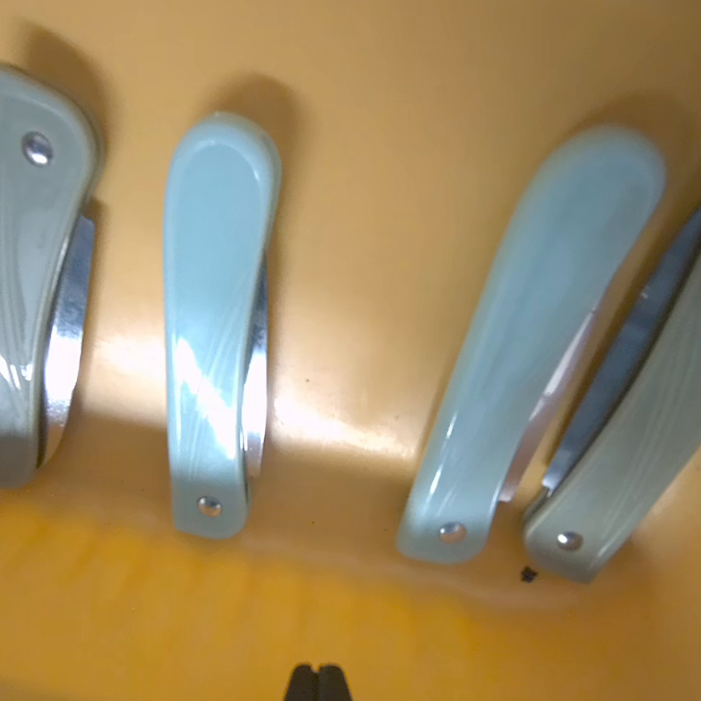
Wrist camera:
<question>i need the depth for the pale teal knife seen at (x=215, y=324)
Use a full sentence.</question>
<answer>The estimated depth of the pale teal knife seen at (x=215, y=324) from the camera is 10.6 centimeters.</answer>
<question>need width of the pale teal knife seen at (x=215, y=324)
Use a full sentence.</question>
<answer>To grasp the pale teal knife seen at (x=215, y=324), the gripper must open about 2.2 centimeters.</answer>
<question>Please estimate how far the grey-green knife seen at (x=15, y=295) lies from the pale teal knife seen at (x=215, y=324). Use a full sentence.</question>
<answer>The segment joining the grey-green knife seen at (x=15, y=295) and the pale teal knife seen at (x=215, y=324) has a length of 4.9 centimeters.</answer>
<question>The length of the pale teal knife seen at (x=215, y=324) is what? Use a full sentence.</question>
<answer>From one end to the other, the pale teal knife seen at (x=215, y=324) is roughly 9.7 centimeters.</answer>
